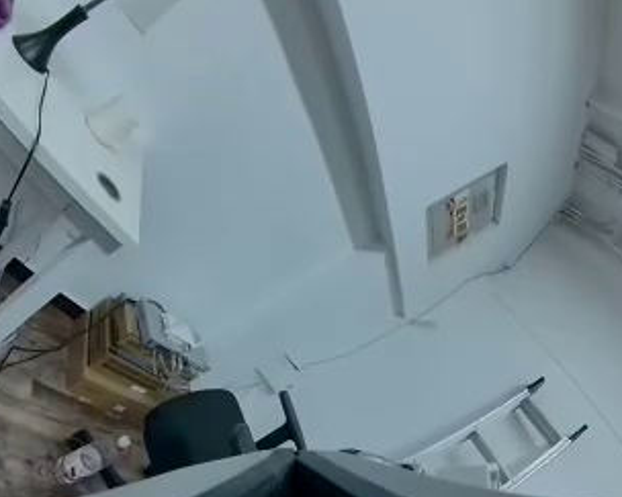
Question: For this image, determine the depth of the surface at <402, 324>. Reply in plain English.
Answer: I'd estimate 1957 mm.

Question: Please tell me the depth of the surface at <530, 432> as seen from the camera. Reply in plain English.
Answer: About 1322 mm from the camera.

Question: Looking at this photo, what's the depth of the surface at <342, 154>? Reply in plain English.
Answer: About 1229 mm.

Question: When you look at this photo, can you tell me which of the two, the surface at <86, 467> or the surface at <391, 131>, is positioned farther away from the camera that took it? Reply in plain English.
Answer: the surface at <391, 131>

Question: How far is the surface at <309, 140> from where the picture was taken? Reply in plain English.
Answer: 1140 mm or so.

Question: Next, the distance between the surface at <342, 154> and the surface at <402, 324>. Reply in plain English.
Answer: That's roughly 1223 mm.

